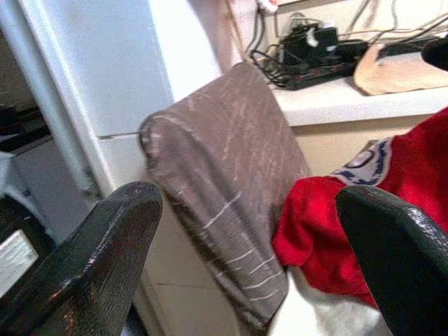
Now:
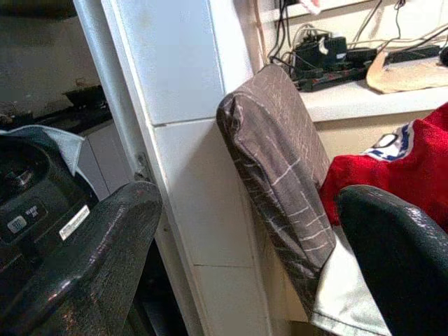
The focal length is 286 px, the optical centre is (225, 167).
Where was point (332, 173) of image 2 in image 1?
[289, 203]
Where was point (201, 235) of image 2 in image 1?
[161, 254]
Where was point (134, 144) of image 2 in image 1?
[79, 158]
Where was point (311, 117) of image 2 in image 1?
[289, 121]
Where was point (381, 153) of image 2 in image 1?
[353, 176]
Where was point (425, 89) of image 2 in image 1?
[415, 91]
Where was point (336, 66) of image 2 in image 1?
[325, 61]
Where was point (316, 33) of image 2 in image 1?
[306, 23]
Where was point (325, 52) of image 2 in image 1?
[314, 44]
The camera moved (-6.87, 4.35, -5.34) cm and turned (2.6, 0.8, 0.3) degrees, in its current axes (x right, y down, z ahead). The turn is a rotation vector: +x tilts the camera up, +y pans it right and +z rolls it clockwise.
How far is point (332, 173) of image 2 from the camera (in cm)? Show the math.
Match in image 1: (289, 203)
Lens distortion: small
Without the rotation = (289, 203) rotated by (-2.6, -0.8, -0.3) degrees = (285, 216)
Disparity in x = 285 - 332 = -47 px
Pixels from centre = 285 - 225 = 60 px
Depth = (focal length × move right - pixels from centre × move ahead) / disparity = (286 × (-6.87) - 60 × (-5.34)) / (-47) = (-1964.82 - (-320.4)) / (-47) = -1644.42 / (-47) = 35.0 cm
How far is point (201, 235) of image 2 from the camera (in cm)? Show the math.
Match in image 1: (161, 254)
Lens distortion: small
Without the rotation = (161, 254) rotated by (-2.6, -0.8, -0.3) degrees = (156, 269)
Disparity in x = 156 - 201 = -45 px
Pixels from centre = 156 - 225 = -69 px
Depth = (focal length × move right - pixels from centre × move ahead) / disparity = (286 × (-6.87) - (-69) × (-5.34)) / (-45) = (-1964.82 - 368.46) / (-45) = -2333.28 / (-45) = 51.9 cm
